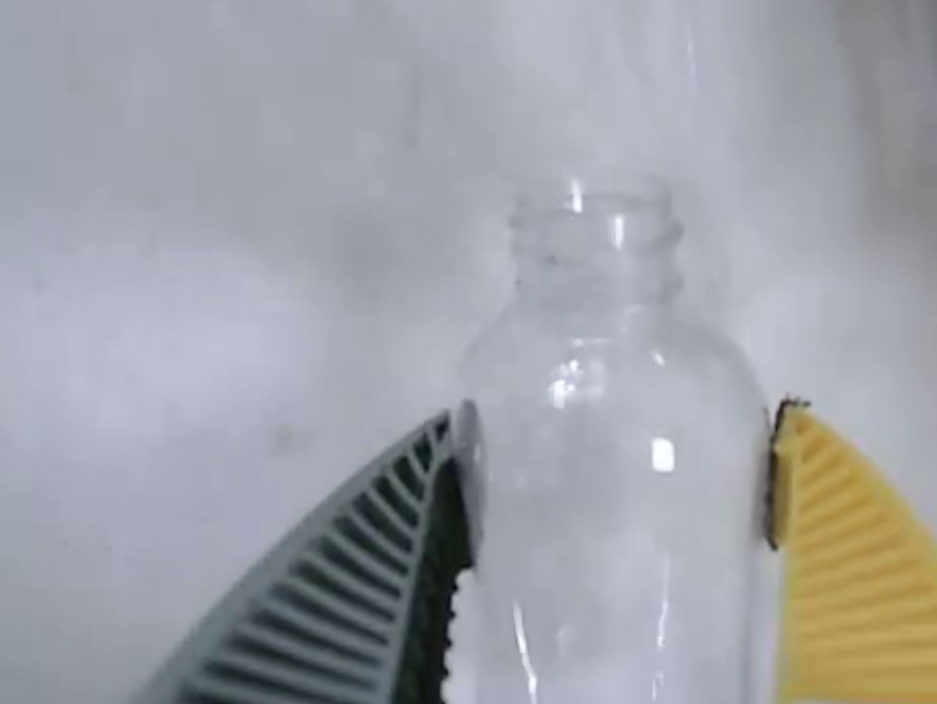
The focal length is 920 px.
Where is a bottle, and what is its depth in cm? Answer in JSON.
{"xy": [620, 414], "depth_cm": 12.3}
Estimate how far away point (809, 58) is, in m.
0.15
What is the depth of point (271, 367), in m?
0.16
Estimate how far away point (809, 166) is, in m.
0.15
